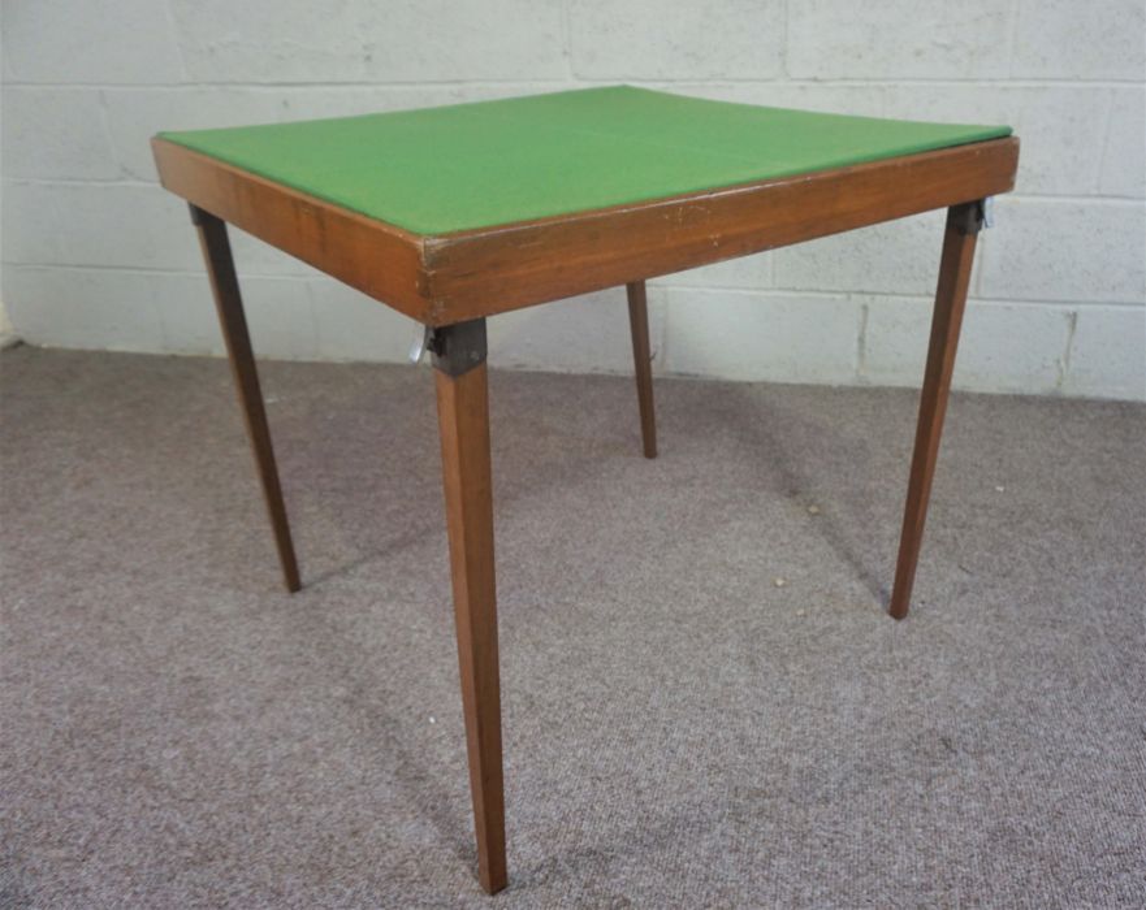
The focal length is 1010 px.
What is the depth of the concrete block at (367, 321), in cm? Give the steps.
Edge pixels: (318, 327), (423, 327)
Physical size: about 18.4 cm
Size in the image = 423 - 318 = 105 px
Depth = focal length * physical size / size in the image = 1010 * 18.4 / 105 = 177.0 cm
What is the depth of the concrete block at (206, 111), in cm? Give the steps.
Edge pixels: (104, 117), (287, 117)
Physical size: about 30.5 cm
Size in the image = 287 - 104 = 183 px
Depth = focal length * physical size / size in the image = 1010 * 30.5 / 183 = 168.3 cm
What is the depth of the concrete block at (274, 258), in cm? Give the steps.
Edge pixels: (227, 225), (325, 275)
Physical size: about 19.3 cm
Size in the image = sqrt((325 - 227)^2 + (275 - 225)^2) = 110 px
Depth = focal length * physical size / size in the image = 1010 * 19.3 / 110 = 177.2 cm
